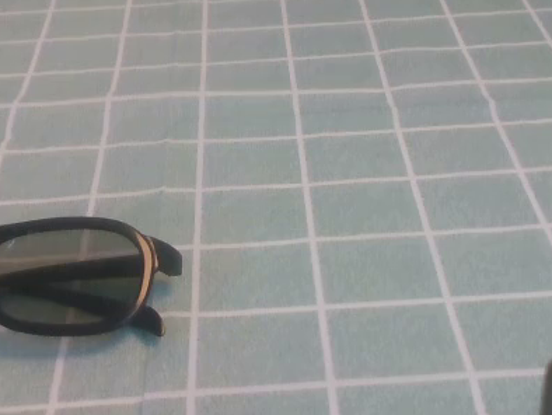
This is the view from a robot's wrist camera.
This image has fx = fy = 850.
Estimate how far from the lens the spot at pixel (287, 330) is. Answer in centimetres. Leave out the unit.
32.7
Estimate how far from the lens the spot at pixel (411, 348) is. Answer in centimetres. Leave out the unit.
31.6
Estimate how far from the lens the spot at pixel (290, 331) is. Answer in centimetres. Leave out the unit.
32.6
